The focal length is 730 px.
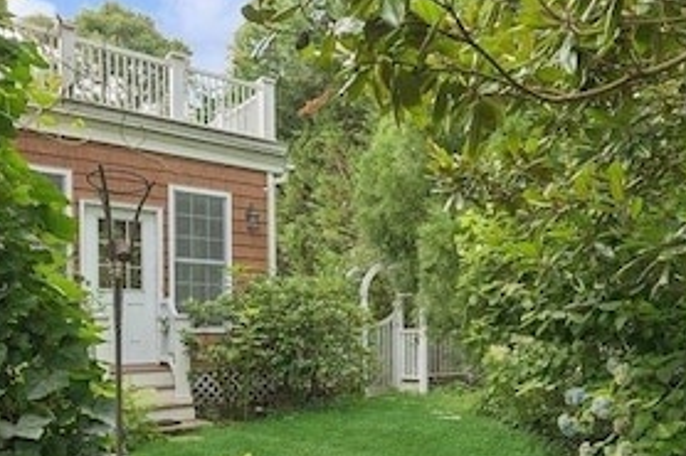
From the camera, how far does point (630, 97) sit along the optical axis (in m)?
2.09

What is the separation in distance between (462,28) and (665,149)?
5.32ft

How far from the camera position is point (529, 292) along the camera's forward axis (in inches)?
185

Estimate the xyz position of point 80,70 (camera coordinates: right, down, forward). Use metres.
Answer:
(-0.62, -0.36, 1.86)

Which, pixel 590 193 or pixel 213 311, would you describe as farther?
pixel 213 311

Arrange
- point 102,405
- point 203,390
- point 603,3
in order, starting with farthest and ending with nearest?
point 203,390, point 603,3, point 102,405

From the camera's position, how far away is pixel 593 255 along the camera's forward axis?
3.53m

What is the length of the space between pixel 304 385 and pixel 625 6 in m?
7.09

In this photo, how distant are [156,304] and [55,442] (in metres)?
7.54

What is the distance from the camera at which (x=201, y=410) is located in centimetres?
820

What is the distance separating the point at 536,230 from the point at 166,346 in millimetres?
5927

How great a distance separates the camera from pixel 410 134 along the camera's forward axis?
9.99 metres

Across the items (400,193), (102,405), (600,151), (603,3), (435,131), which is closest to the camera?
(102,405)

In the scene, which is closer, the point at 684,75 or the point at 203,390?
the point at 684,75

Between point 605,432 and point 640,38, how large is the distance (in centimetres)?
319

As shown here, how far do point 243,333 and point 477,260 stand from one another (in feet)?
11.9

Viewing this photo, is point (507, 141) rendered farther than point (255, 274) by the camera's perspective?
No

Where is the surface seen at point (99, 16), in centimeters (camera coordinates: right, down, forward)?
(-668, -572, 2189)

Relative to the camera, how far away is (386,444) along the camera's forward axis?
19.9 ft

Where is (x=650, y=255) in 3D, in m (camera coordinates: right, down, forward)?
(1.17, 0.11, 2.73)

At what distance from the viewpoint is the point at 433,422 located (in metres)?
7.08

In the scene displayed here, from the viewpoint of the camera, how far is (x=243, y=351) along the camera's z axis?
26.6ft

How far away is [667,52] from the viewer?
2019 millimetres
